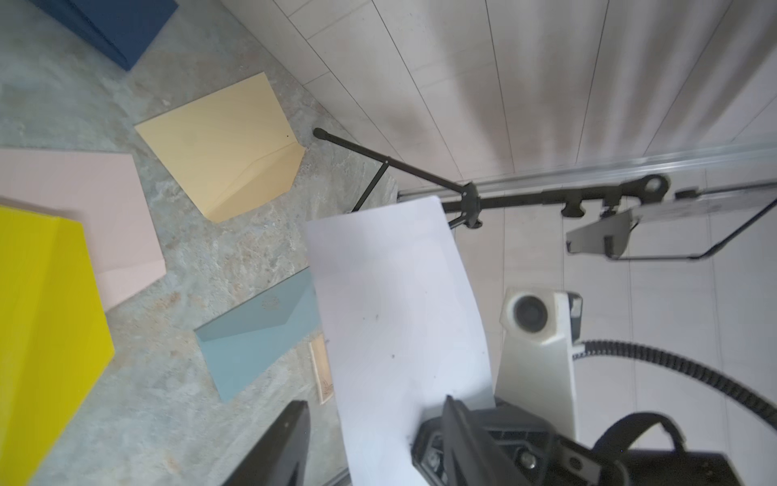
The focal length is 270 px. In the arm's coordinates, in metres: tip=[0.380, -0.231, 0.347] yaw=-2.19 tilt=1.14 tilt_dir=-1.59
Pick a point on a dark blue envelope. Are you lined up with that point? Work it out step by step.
Dark blue envelope: pixel (105, 29)
Going straight down, the gripper lands at: (85, 330)
Gap right in the image ≈ 0.005 m
Gap up in the image ≈ 0.276 m
Image right, in the arm's axes = (cos(yaw), sin(yaw)) = (cos(-2.19), sin(-2.19)) = (-0.580, -0.814)
Image up, in the arm's axes = (-sin(yaw), cos(yaw)) = (0.814, -0.580)
Move = gap right × image right + gap up × image up = 0.005 × (-0.580, -0.814) + 0.276 × (0.814, -0.580) = (0.222, -0.164) m
New position = tip + move = (0.380, -0.231) + (0.222, -0.164) = (0.602, -0.395) m
Length of the move = √(0.222² + (-0.164)²) = 0.276 m
Lined up (within 0.02 m)? 0.276 ≥ 0.02, so no
